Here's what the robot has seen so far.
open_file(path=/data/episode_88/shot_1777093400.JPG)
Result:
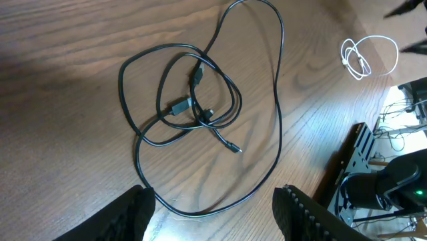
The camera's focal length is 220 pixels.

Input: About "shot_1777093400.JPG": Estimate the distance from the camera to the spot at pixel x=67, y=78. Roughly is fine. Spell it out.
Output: Twenty-four centimetres.
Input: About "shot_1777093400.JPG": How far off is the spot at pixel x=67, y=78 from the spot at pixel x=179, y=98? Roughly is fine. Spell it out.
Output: Fourteen centimetres.
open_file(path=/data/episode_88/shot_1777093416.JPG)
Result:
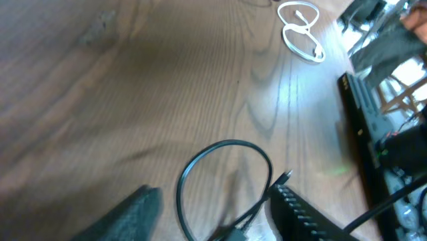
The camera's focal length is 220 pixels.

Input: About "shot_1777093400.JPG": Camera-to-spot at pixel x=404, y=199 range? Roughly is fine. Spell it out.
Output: Thirty-five centimetres.
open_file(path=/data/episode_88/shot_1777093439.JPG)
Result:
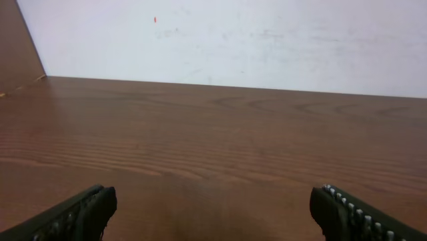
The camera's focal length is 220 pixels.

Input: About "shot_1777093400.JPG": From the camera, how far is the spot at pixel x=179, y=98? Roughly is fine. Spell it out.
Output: Thirty-one centimetres.
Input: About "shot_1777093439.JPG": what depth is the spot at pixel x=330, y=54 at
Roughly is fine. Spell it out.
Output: Fifty-five centimetres.
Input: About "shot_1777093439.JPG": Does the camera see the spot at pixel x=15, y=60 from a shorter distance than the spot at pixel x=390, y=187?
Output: No.
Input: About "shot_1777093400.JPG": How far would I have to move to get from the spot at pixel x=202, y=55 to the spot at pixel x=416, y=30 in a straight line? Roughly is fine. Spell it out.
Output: Seventy centimetres.
